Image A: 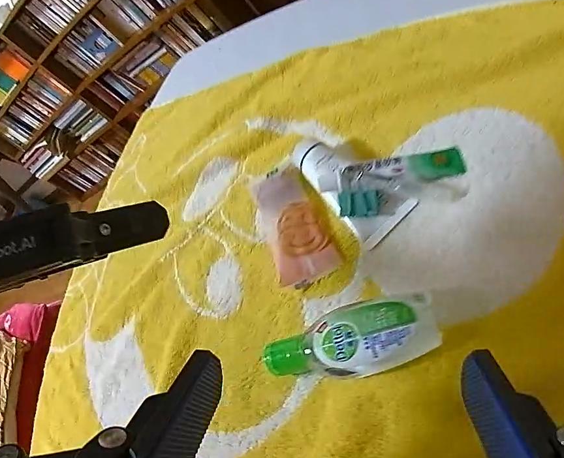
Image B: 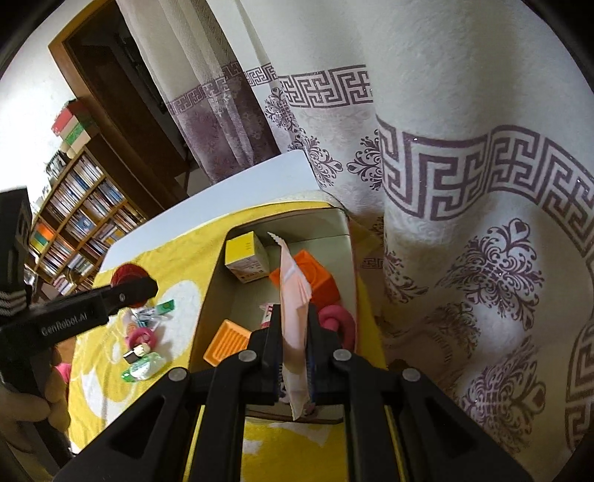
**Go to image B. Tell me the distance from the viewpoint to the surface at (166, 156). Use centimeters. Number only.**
201.0

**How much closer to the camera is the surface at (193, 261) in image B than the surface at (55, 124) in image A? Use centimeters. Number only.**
141.3

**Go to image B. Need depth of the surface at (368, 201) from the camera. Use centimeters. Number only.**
34.6

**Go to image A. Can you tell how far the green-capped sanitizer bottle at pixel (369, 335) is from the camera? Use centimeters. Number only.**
19.8

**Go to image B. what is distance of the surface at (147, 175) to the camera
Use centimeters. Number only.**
138.5

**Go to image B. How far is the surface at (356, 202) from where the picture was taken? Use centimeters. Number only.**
35.5

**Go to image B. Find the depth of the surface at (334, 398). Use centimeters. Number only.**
6.6

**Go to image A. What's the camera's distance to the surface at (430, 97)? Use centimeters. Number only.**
28.4

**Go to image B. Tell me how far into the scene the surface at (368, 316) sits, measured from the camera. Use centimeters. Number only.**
23.6

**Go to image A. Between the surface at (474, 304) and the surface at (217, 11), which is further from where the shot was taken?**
surface at (217, 11)

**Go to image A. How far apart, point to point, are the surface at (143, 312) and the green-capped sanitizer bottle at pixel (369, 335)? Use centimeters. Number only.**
24.0

